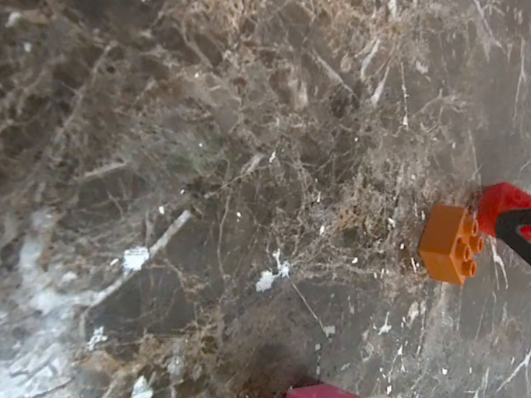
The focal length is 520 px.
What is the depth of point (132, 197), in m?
0.15
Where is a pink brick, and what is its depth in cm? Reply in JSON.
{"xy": [309, 397], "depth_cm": 20.7}
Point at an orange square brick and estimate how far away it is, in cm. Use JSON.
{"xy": [449, 239], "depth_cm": 29.4}
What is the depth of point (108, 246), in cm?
14.5
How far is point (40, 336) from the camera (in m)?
0.13
